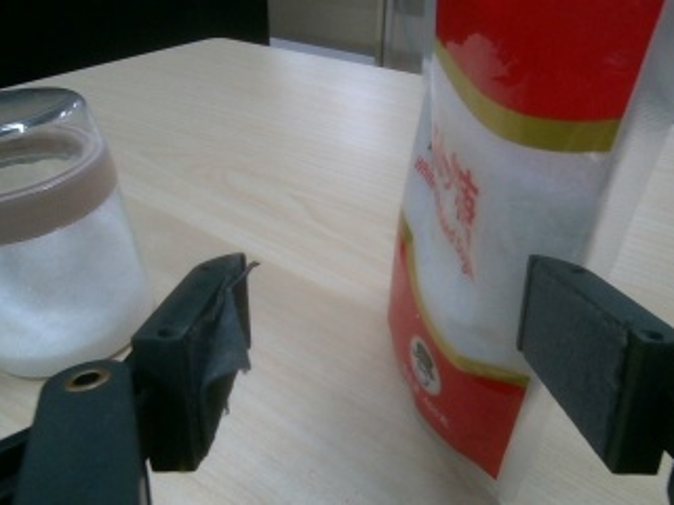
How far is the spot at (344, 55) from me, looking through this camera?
200.7 centimeters
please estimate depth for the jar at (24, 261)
17.2 centimeters
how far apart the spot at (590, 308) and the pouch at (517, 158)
4.1 centimeters
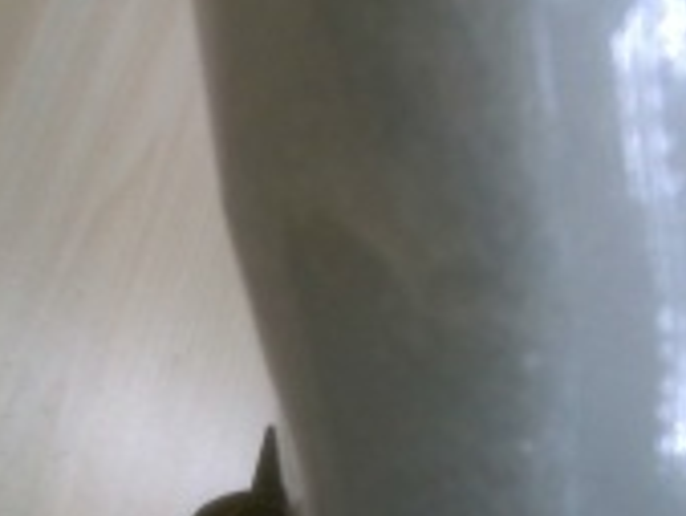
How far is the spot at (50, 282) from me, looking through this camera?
26.5 centimeters
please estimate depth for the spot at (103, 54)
27.5 centimeters
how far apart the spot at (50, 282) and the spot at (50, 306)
0.7 centimeters
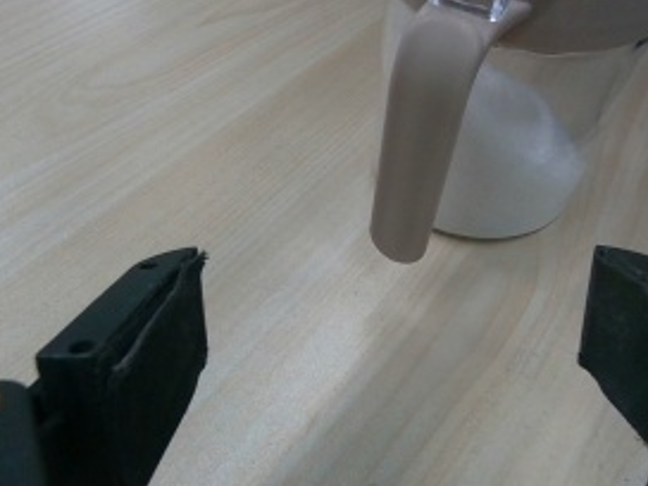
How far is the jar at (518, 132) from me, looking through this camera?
15.0 centimeters
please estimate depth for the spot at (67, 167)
20.9 centimeters
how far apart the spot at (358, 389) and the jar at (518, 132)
8.9 centimeters
